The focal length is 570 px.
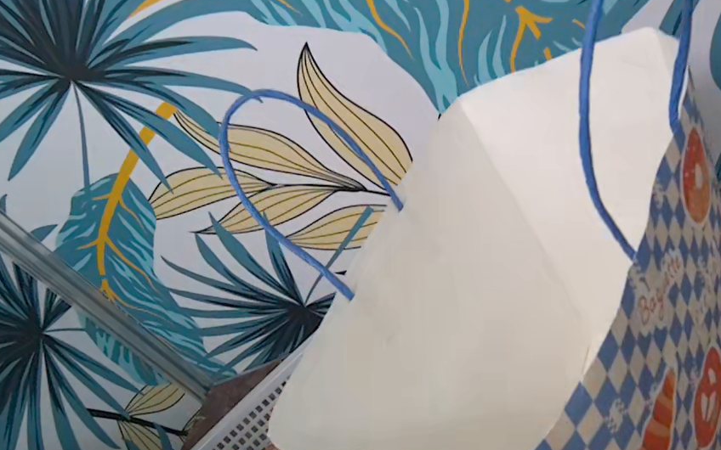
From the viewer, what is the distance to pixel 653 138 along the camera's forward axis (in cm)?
37.6

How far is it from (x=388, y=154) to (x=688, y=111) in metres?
0.474

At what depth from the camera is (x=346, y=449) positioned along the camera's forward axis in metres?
0.312

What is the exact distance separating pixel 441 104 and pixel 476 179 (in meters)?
0.252

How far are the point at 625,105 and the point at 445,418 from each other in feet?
0.761

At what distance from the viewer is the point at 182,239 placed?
90.0 cm

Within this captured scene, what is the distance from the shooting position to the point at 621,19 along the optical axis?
572 millimetres

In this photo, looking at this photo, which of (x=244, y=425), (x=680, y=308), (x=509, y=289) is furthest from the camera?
(x=244, y=425)

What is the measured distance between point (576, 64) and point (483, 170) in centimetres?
10.1

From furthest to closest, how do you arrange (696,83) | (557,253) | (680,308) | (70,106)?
(70,106) > (696,83) > (557,253) > (680,308)

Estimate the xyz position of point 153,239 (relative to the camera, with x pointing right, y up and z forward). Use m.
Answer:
(-0.299, -0.029, 0.915)

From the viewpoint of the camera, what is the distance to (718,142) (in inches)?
23.77

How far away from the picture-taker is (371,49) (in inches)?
26.16

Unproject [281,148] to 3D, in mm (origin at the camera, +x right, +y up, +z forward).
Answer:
(-91, 84, 765)

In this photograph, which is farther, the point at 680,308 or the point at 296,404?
the point at 296,404

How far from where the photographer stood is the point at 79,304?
3.289ft

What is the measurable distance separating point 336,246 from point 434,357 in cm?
44.9

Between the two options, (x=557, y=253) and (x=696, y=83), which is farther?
(x=696, y=83)

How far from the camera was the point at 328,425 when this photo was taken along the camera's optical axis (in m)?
0.311

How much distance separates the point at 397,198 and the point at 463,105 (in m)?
0.089

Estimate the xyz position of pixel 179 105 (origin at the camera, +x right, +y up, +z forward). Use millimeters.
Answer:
(-212, 128, 771)

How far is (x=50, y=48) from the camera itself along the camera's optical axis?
2.538 ft
